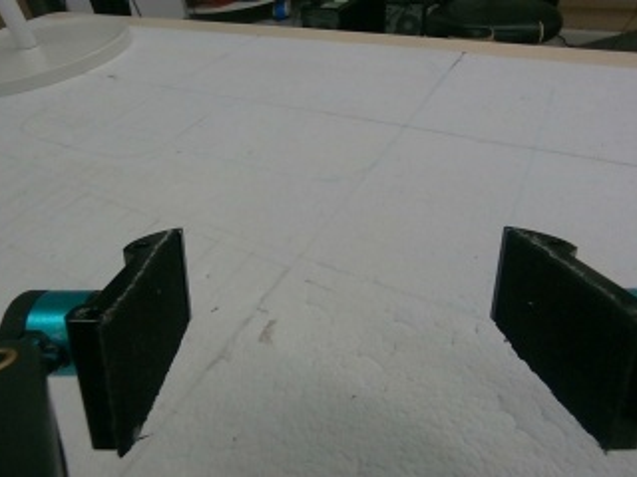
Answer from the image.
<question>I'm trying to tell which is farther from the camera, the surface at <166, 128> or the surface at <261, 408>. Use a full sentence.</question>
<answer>Of the surface at <166, 128> and the surface at <261, 408>, the more distant from the viewpoint is the surface at <166, 128>.</answer>
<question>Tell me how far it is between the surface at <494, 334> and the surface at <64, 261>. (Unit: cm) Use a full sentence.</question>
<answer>Going straight from the surface at <494, 334> to the surface at <64, 261> covers 18.7 centimeters.</answer>
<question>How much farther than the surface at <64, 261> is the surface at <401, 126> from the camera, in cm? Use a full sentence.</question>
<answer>Measured from the camera, the surface at <401, 126> sits behind the surface at <64, 261> by 7.1 centimeters.</answer>
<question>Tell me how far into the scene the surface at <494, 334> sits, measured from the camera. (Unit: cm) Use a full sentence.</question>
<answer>In camera coordinates, the surface at <494, 334> has a depth of 15.2 centimeters.</answer>
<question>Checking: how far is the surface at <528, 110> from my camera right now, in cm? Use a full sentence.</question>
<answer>The estimated depth of the surface at <528, 110> from the camera is 27.1 centimeters.</answer>
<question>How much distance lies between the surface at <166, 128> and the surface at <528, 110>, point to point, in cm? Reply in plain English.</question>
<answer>Straight-line distance, the surface at <166, 128> to the surface at <528, 110>: 23.4 centimeters.</answer>
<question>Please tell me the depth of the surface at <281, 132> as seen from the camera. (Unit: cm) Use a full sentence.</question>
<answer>The distance from the camera to the surface at <281, 132> comes out to 27.4 centimeters.</answer>
